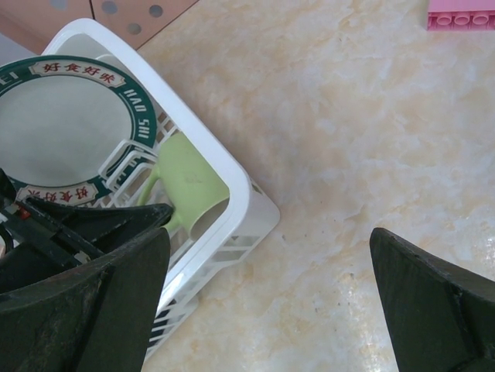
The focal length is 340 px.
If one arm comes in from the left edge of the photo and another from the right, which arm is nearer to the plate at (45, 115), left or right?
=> left
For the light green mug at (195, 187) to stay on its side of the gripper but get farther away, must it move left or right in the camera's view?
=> left
